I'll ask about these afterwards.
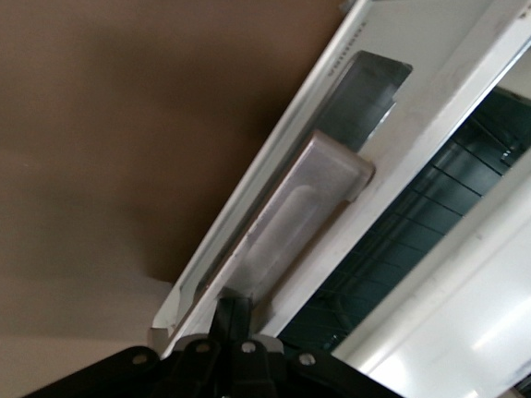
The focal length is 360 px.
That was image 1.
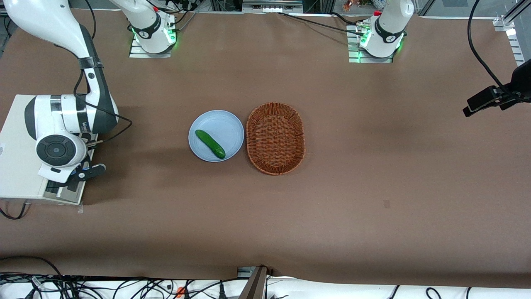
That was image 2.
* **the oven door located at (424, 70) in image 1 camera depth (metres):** 0.170
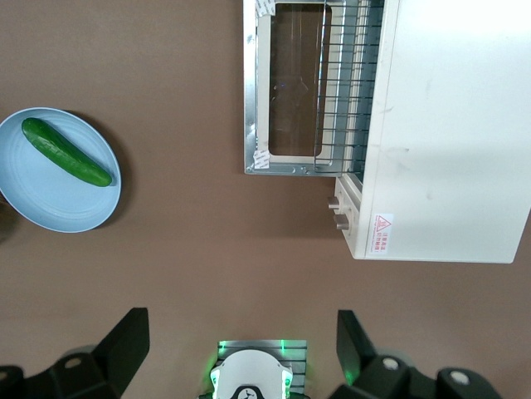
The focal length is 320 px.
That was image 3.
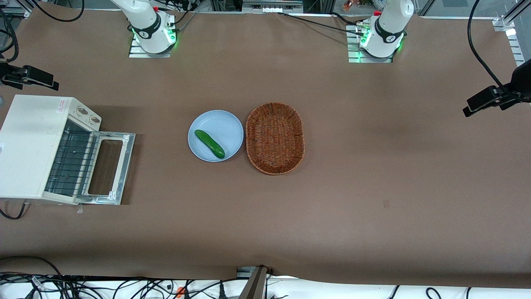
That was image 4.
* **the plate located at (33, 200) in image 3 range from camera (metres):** 0.591
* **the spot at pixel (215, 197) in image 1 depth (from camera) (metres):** 0.338
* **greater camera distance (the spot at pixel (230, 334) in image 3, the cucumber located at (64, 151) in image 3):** spot at pixel (230, 334) in image 3
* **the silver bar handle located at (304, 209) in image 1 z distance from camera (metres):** 0.155
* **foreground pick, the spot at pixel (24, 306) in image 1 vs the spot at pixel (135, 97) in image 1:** spot at pixel (135, 97) in image 1
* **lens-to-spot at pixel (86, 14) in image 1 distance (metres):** 0.219
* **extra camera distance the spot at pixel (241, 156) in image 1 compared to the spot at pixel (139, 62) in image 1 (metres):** 0.075
